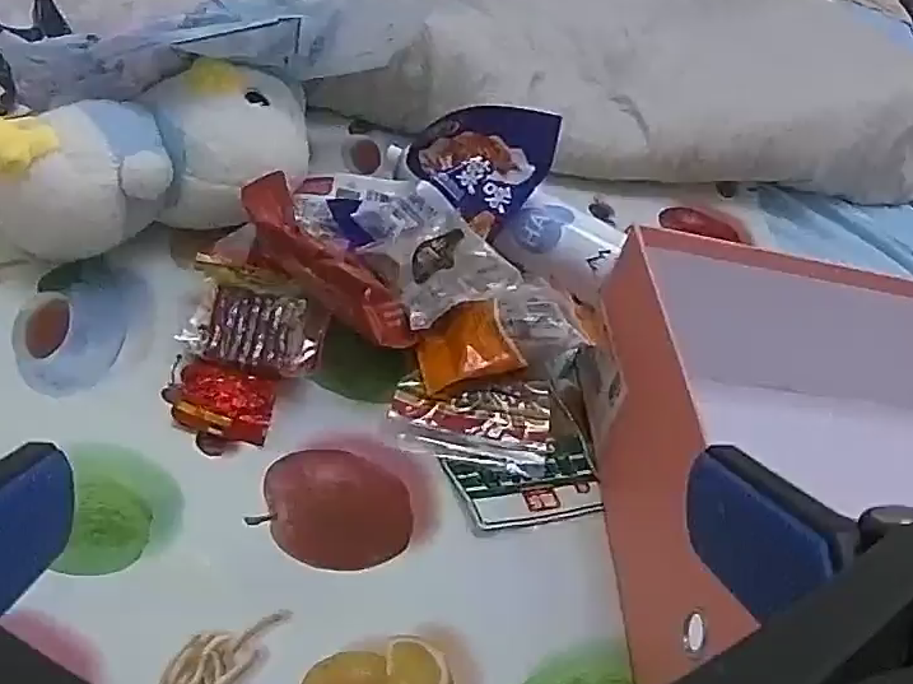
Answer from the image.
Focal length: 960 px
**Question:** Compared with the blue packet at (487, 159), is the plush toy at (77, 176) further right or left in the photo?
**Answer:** left

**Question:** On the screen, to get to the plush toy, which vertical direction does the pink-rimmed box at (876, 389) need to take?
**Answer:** up

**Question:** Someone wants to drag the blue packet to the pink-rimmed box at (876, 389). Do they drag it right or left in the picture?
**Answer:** right

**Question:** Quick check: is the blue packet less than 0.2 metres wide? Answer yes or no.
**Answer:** yes

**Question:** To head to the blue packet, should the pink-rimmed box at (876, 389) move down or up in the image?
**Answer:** up

